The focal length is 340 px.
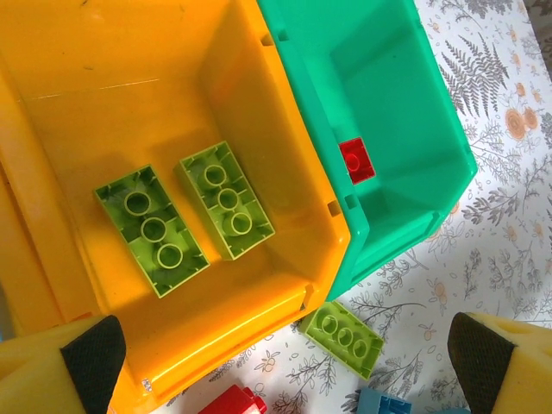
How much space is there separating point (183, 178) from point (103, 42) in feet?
0.254

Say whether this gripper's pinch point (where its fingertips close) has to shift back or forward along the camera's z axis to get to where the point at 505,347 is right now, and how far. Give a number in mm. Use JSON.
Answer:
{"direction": "back", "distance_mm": 23}

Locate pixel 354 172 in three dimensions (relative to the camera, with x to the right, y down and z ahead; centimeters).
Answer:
(5.5, -2.6, 24.5)

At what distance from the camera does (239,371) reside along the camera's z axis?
0.682 ft

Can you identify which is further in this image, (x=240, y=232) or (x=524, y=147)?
(x=524, y=147)

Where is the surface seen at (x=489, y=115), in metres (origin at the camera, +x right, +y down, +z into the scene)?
(0.244, -0.107, 0.386)

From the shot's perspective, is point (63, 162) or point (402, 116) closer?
point (63, 162)

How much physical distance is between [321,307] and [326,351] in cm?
3.0

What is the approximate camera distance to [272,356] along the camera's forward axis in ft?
0.719

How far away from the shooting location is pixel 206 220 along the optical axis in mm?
195

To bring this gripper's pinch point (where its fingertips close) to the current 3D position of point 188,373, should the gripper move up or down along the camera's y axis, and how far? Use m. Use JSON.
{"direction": "down", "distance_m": 0.046}

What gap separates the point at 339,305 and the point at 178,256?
11.8 centimetres

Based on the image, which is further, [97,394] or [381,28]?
[381,28]

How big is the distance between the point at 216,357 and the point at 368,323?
0.445 ft

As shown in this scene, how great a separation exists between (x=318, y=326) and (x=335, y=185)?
112mm

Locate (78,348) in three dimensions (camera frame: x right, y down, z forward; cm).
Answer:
(-4.6, 3.2, 7.6)

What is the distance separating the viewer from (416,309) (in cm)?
28.5

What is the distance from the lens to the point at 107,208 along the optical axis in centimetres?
16.8

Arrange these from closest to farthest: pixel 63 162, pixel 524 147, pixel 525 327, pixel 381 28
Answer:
pixel 525 327 < pixel 63 162 < pixel 381 28 < pixel 524 147

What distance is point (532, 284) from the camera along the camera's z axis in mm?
372

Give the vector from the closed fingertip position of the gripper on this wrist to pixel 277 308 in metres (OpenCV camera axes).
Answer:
(-0.003, 0.020, 0.088)

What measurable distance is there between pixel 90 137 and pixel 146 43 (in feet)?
0.199

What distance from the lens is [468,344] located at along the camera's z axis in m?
0.085

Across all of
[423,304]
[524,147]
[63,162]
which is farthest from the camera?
[524,147]

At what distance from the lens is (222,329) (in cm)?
16.4

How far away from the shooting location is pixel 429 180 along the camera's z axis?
24.7cm

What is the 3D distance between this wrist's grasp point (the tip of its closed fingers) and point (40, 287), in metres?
0.079
